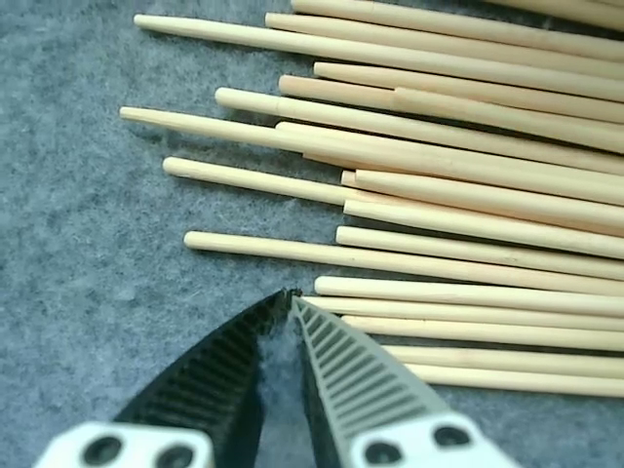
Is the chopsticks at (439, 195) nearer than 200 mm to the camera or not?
Yep.
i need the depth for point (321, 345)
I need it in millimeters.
About 105 mm.
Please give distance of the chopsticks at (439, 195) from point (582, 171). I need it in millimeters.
About 40 mm.
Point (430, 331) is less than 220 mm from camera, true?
Yep.
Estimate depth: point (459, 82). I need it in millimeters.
About 128 mm.
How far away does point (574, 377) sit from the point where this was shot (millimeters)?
About 129 mm.
